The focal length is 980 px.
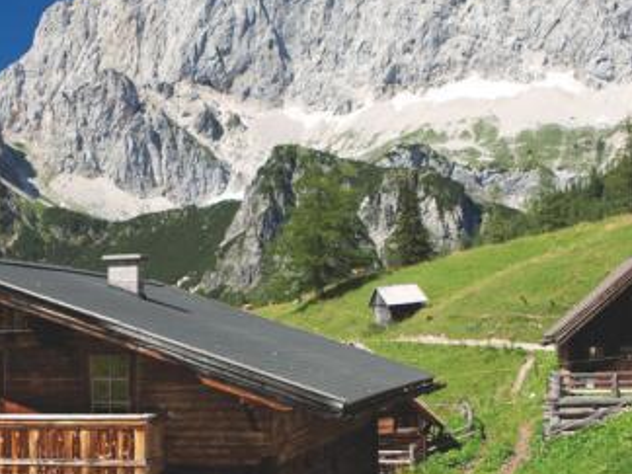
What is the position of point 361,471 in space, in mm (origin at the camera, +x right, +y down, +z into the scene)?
(1347, 7044, 29591)

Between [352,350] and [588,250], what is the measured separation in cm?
4759

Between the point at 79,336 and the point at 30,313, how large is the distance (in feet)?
4.30

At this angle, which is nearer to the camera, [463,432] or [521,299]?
[463,432]

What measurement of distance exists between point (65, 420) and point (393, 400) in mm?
8310

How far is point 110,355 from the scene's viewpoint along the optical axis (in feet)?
69.5

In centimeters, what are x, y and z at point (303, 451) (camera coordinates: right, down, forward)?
(-30, 481, 2193)

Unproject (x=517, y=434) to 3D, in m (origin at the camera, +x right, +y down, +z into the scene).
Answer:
(8.27, 8.16, 41.29)

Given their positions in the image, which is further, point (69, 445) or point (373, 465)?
point (373, 465)

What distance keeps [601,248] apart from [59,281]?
5888cm

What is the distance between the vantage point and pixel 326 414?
1866 cm

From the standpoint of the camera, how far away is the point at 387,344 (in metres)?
70.4

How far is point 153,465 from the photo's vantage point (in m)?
19.4

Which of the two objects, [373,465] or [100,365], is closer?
[100,365]

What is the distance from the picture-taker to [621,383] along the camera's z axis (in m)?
40.9

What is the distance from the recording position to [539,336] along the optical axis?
6103 cm

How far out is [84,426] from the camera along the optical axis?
1948cm

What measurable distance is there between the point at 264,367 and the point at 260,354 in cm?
233

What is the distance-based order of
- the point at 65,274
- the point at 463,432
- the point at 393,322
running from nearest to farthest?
the point at 65,274, the point at 463,432, the point at 393,322

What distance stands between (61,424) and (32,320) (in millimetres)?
2909

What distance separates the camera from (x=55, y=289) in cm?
2267

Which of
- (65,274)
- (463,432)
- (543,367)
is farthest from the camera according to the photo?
(543,367)

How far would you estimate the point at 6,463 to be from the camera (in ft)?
64.6
